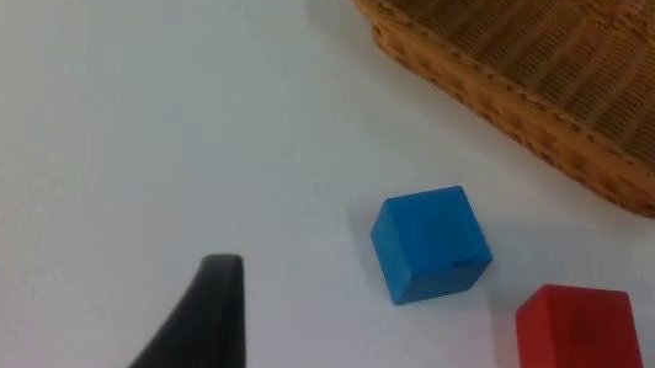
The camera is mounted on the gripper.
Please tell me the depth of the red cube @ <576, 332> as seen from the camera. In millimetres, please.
408 millimetres

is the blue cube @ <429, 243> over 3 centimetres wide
Yes

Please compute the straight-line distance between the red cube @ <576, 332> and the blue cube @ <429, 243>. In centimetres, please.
8.8 centimetres

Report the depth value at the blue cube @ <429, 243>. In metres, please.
0.433 metres

